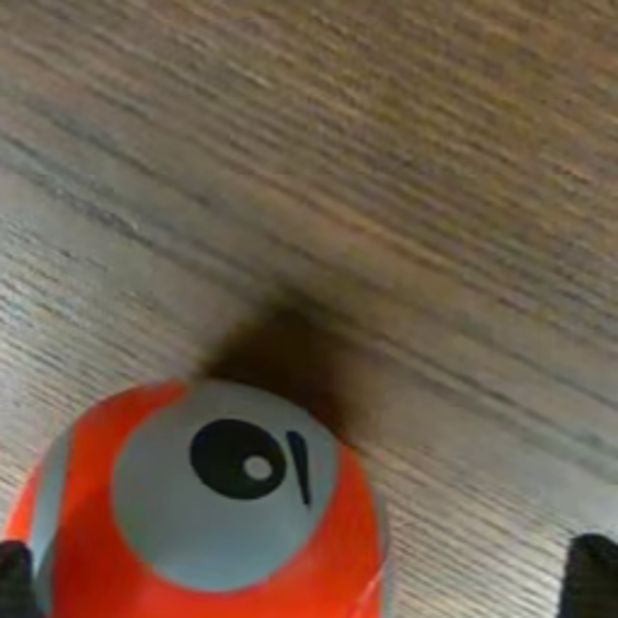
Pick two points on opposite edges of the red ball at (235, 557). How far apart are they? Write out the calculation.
Real size ≈ 4.5 cm
Opposite edges: (35, 562), (387, 554)
Size in the image = sqrt((387 - 35)^2 + (562 - 554)^2) = 352 px
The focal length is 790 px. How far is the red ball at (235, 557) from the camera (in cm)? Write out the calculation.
Depth = focal length * real size / size in the image = 790 * 4.5 / 352 = 10.1 cm
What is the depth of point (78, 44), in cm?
13.3
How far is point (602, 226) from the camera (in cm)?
12.6
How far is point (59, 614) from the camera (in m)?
0.09
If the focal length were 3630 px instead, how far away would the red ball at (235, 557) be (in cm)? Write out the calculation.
Depth = focal length * real size / size in the image = 3630 * 4.5 / 352 = 46.4 cm
